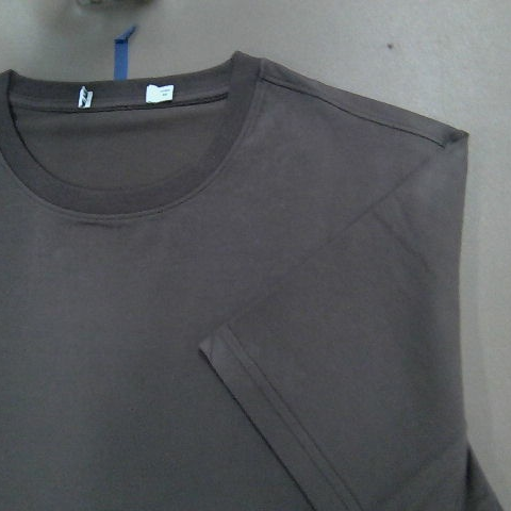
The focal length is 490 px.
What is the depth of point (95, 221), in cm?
33.5
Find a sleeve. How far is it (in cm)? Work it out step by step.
Position in the image: (340, 361)
Edges: (199, 344), (457, 321)
Apparent size = √((457 − 199)² + (344 − 321)²) = 259 px
True size ≈ 15.5 cm
Distance = focal length × true size ÷ apparent size = 490 × 15.5 ÷ 259 = 29.3 cm
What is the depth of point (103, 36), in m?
0.359
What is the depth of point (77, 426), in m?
0.311
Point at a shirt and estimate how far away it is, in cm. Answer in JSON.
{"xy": [179, 302], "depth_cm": 31.6}
